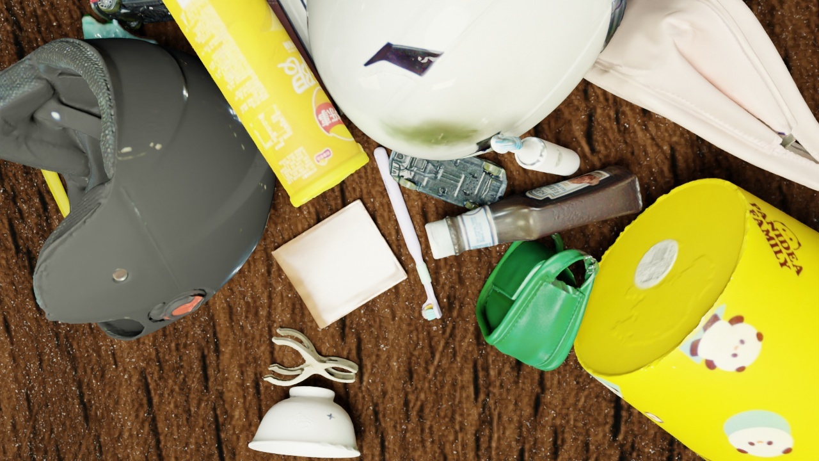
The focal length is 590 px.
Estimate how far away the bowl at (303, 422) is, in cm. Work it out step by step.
Opposite edges: (248, 445), (360, 454)
Actual span parallel to the image plane ~ 12.2 cm
Span in pixels = sqrt((360 - 248)**2 + (454 - 445)**2) = 112 px
Distance from the camera = focal length * actual span / span in pixels = 590 * 12.2 / 112 = 64.3 cm
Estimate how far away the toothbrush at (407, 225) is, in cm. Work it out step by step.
Opposite edges: (380, 146), (433, 319)
Actual span parallel to the image plane ~ 19.0 cm
Span in pixels = sqrt((433 - 380)**2 + (319 - 146)**2) = 181 px
Distance from the camera = focal length * actual span / span in pixels = 590 * 19.0 / 181 = 61.9 cm
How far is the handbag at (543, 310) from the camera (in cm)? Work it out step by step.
Opposite edges: (558, 234), (503, 353)
Actual span parallel to the image plane ~ 12.4 cm
Span in pixels = sqrt((558 - 503)**2 + (353 - 234)**2) = 131 px
Distance from the camera = focal length * actual span / span in pixels = 590 * 12.4 / 131 = 55.8 cm
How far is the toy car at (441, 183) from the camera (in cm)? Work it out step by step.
Opposite edges: (391, 175), (507, 183)
Actual span parallel to the image plane ~ 11.7 cm
Span in pixels = sqrt((507 - 391)**2 + (183 - 175)**2) = 116 px
Distance from the camera = focal length * actual span / span in pixels = 590 * 11.7 / 116 = 59.5 cm
